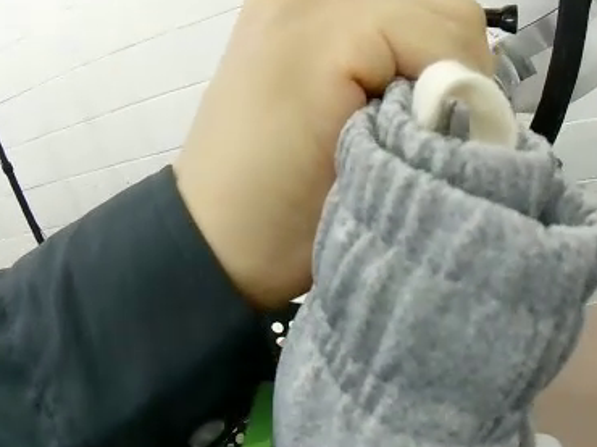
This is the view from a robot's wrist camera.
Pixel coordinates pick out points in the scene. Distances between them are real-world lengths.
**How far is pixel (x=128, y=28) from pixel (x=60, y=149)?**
0.55 m

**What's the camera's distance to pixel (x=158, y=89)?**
1.81 m

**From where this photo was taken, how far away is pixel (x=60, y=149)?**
2.01 m

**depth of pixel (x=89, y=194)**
2.06 m

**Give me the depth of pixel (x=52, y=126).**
1.98 m

